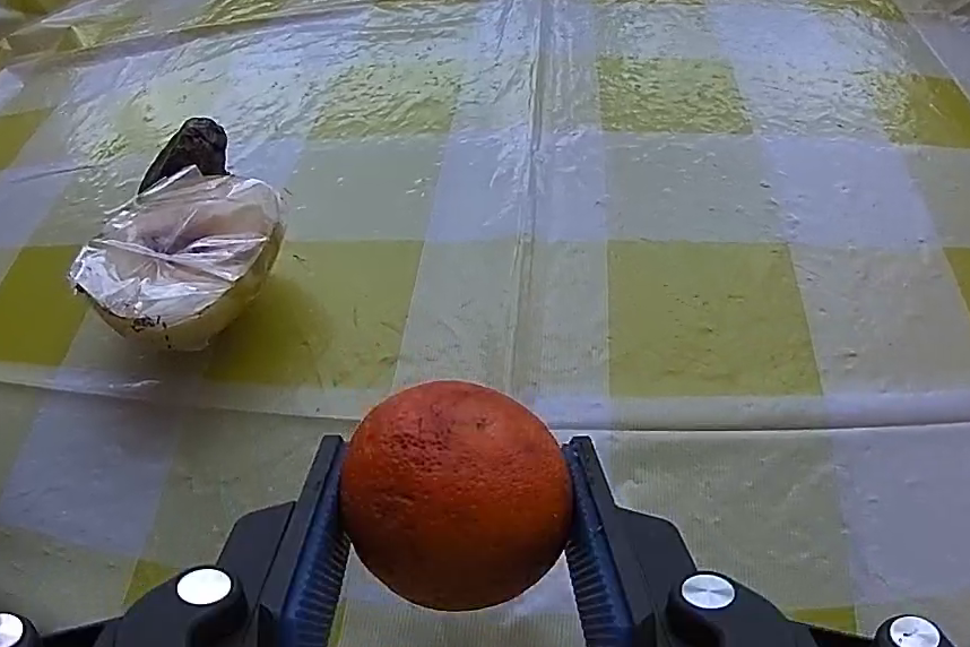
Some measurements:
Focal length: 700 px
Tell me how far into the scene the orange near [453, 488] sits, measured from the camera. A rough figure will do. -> It's about 4 inches away.
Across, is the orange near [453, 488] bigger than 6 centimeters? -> nope
